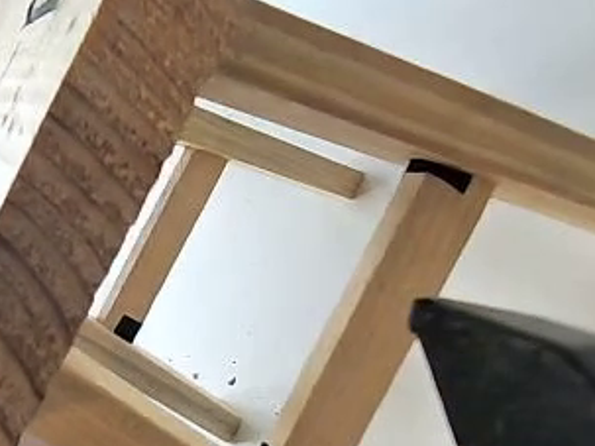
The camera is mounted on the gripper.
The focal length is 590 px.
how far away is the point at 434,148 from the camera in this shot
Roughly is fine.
6 in.

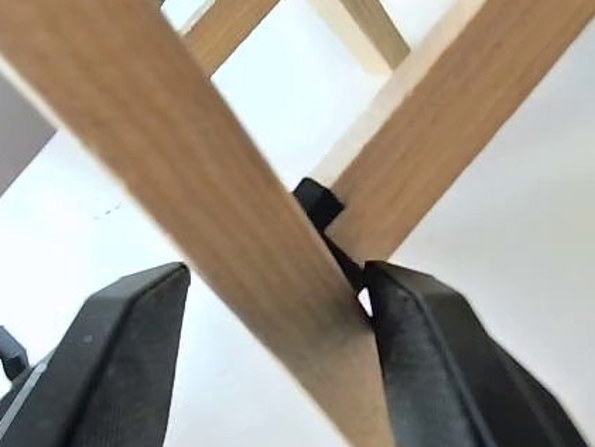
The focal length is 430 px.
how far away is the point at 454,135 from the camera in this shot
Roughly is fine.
4 in.

